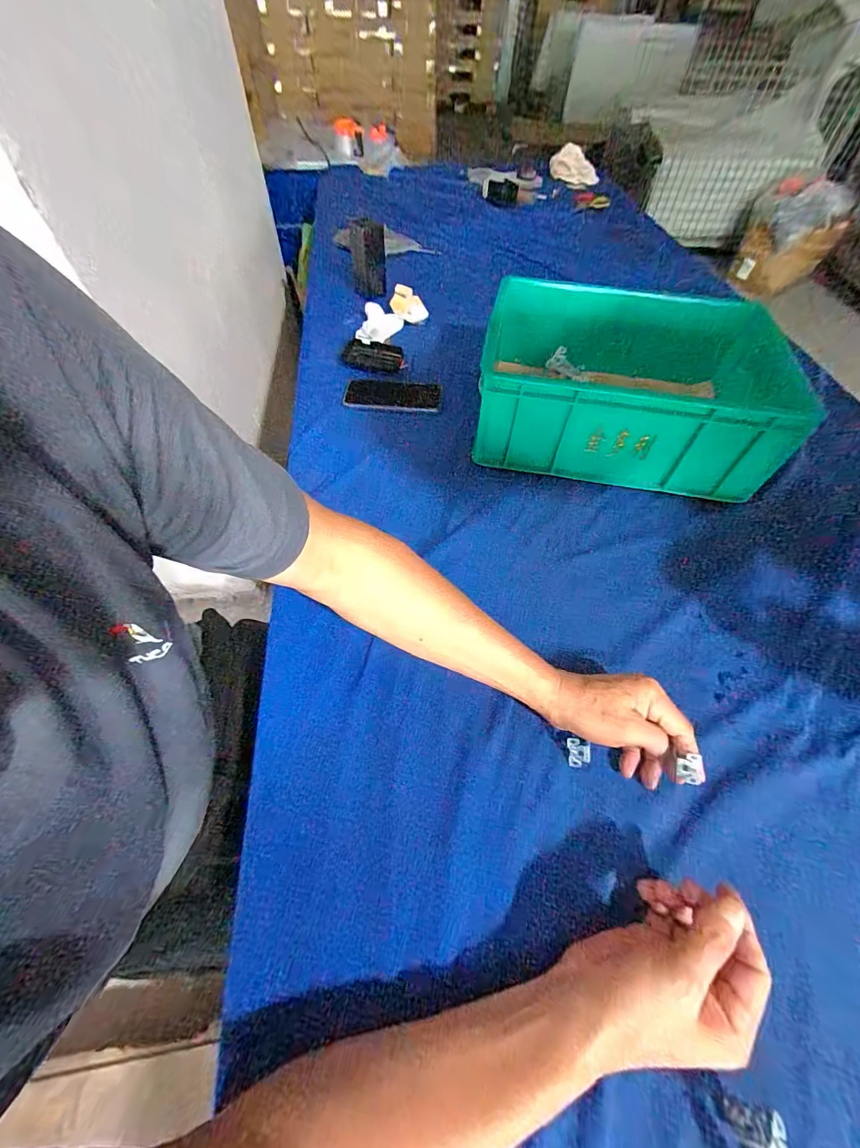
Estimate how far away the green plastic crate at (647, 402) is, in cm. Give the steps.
Opposite edges: (480, 374), (824, 411)
True size across the line of sight ≈ 53.2 cm
Apparent size = sqrt((824 - 480)^2 + (411 - 374)^2) = 346 px
Focal length ≈ 420 px
Distance = focal length * true size / apparent size = 420 * 53.2 / 346 = 64.6 cm
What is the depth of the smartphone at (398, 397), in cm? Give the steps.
Opposite edges: (344, 392), (441, 398)
True size across the line of sight ≈ 16.8 cm
Apparent size = sqrt((441 - 344)^2 + (398 - 392)^2) = 97 px
Distance = focal length * true size / apparent size = 420 * 16.8 / 97 = 72.7 cm
